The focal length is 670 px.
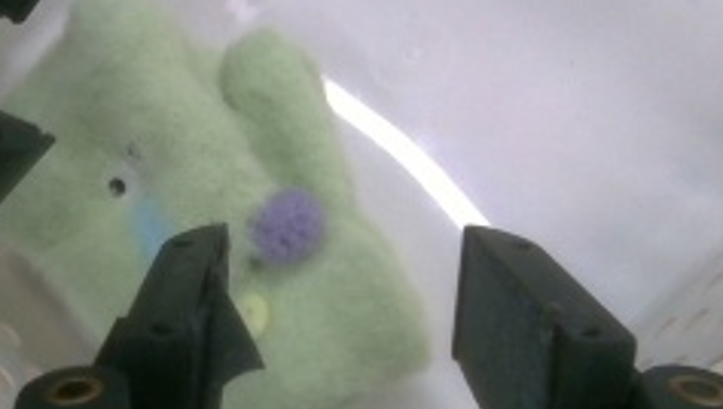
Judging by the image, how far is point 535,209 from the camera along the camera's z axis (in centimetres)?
18.5

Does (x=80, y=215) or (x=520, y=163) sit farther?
(x=520, y=163)

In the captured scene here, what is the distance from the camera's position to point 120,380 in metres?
0.064

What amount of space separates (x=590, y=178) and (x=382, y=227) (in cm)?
5.7

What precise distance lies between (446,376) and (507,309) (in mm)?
93

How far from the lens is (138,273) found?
0.144m

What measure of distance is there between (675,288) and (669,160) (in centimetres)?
3.4

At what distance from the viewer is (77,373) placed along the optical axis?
6.5 centimetres

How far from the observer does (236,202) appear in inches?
5.32

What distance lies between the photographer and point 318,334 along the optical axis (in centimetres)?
13.6

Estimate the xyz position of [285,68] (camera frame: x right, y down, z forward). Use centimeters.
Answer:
(-1.8, -3.2, 15.7)

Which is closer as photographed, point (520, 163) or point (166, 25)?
point (166, 25)

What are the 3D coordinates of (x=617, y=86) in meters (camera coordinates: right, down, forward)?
(0.070, -0.032, 0.193)

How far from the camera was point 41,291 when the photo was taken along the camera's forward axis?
18.6 cm

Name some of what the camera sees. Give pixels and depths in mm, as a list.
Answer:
- toy [187, 154]: 135 mm

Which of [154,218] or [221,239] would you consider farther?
[154,218]

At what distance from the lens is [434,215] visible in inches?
7.36

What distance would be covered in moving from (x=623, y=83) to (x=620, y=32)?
0.016 metres
